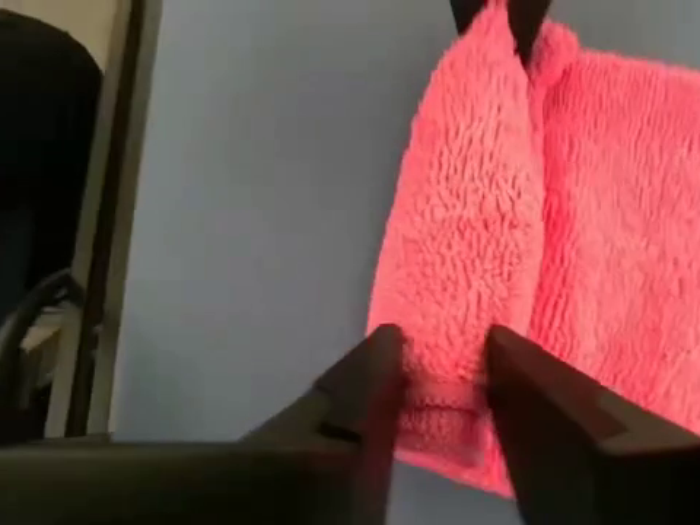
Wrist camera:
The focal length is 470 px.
The 3D distance between pixel (556,283) and the thick roll seen at (471,219) comes to 5.5 centimetres.
The distance separating pixel (325,207) and pixel (245,40) is roughly 9.8 centimetres.
Taking the thick roll seen at (471,219) as the reference, pixel (245,40) is farther away by 11.6 centimetres.
Measured from the camera, pixel (187,422) is 17.1 centimetres away.
In the depth comparison of pixel (556,283) and pixel (347,362), the closer one is pixel (347,362).
In the depth comparison of pixel (565,461) and pixel (301,321), the closer one is pixel (565,461).
In camera coordinates, pixel (325,207) has a depth of 19.2 centimetres.
The distance separating pixel (301,321) and pixel (347,362) is roughly 9.9 centimetres.
